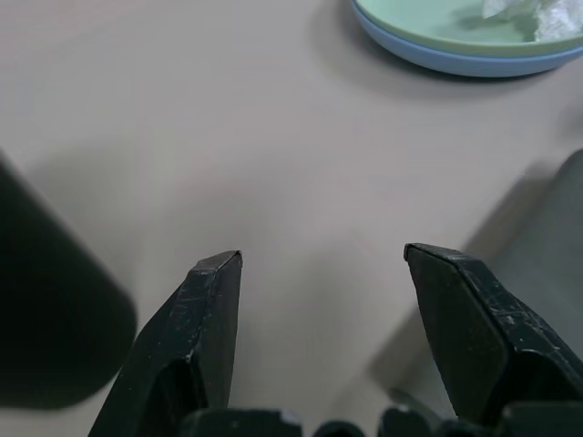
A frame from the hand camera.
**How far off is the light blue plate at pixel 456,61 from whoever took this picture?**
22.4 centimeters.

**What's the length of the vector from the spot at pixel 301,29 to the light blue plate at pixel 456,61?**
14.6 centimeters.

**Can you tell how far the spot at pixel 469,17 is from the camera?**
28.5 centimeters.

